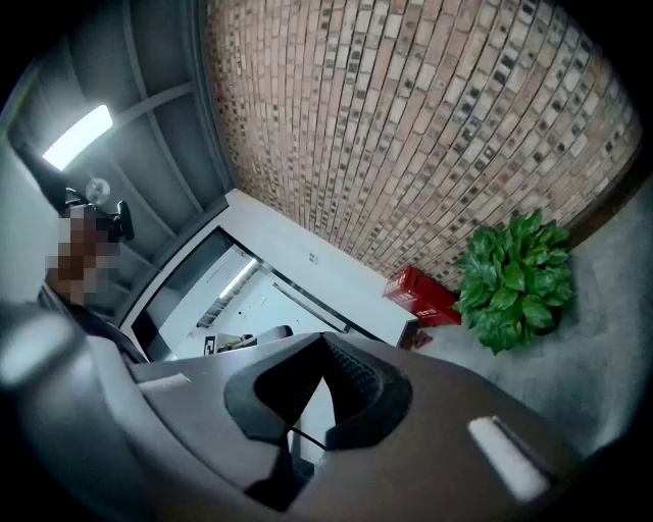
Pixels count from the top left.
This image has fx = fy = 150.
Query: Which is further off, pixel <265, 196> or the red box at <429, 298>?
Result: That would be pixel <265, 196>.
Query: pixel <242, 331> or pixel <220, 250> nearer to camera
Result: pixel <220, 250>
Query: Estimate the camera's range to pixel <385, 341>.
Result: Around 4.4 ft.
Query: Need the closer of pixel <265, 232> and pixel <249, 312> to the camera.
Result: Pixel <265, 232>, by the look of it.
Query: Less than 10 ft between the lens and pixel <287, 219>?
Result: Yep.
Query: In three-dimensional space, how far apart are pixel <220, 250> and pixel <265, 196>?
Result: The distance is about 3.6 ft.
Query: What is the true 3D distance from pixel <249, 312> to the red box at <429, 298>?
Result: Looks like 14.1 ft.
